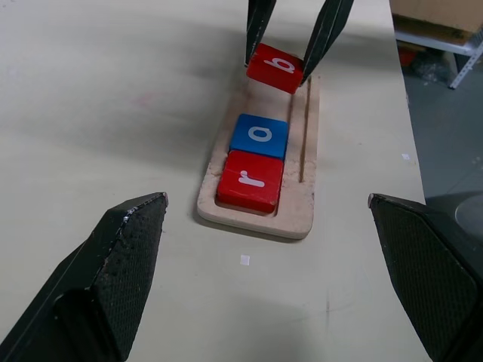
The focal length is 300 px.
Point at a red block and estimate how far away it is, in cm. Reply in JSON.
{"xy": [272, 67], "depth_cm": 15.4}
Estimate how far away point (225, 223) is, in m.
0.147
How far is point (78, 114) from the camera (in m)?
0.189
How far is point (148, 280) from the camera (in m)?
0.085
